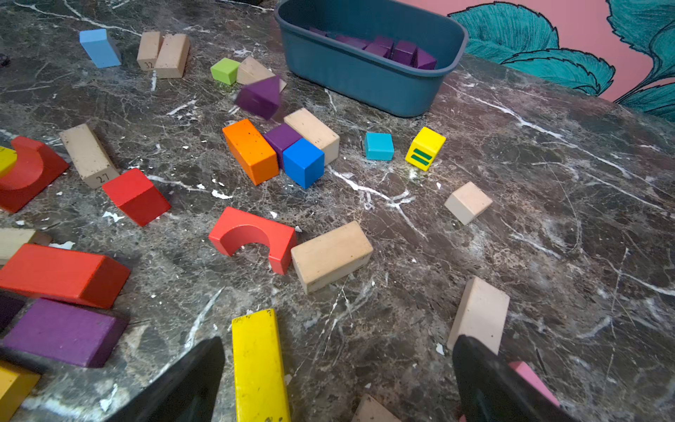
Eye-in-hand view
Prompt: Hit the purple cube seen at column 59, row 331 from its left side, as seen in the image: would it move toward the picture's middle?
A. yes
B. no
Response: A. yes

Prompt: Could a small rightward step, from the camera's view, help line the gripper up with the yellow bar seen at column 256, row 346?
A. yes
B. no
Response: B. no

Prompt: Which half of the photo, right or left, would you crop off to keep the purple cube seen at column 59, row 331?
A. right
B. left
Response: A. right

